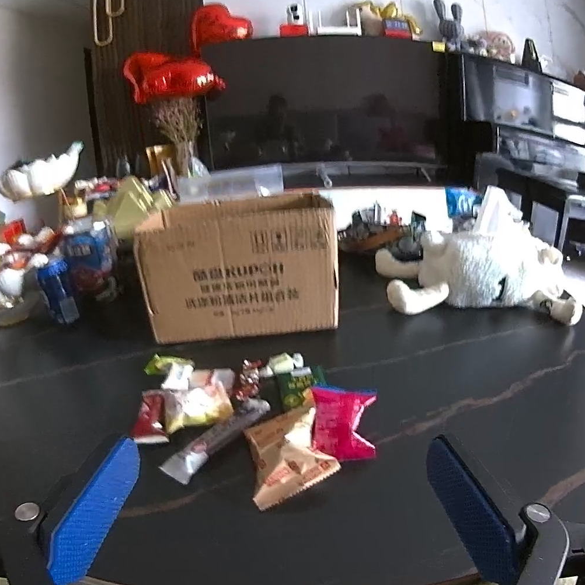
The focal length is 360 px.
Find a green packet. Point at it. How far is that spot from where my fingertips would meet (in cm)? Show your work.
Where the fingertips would meet: pixel (286, 427), depth ≈ 12.9 cm
Green packet: pixel (295, 384), depth ≈ 35.6 cm
Forward = object depth − fingertip depth = 35.6 − 12.9 = 22.7 cm
Right of the fingertips ≈ 1.1 cm
Down from the fingertips ≈ 1.9 cm
Total distance = √(forward² + right² + down²) = √(22.7² + 1.1² + 1.9²) = 22.8 cm
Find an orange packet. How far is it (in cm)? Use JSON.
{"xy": [288, 468], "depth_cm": 25.1}
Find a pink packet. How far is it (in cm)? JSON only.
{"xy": [340, 407], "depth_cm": 29.3}
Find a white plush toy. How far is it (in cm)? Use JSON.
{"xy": [509, 268], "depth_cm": 43.9}
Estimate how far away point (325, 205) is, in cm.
43.6
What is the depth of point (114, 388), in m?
0.38
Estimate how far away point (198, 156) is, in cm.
164.7
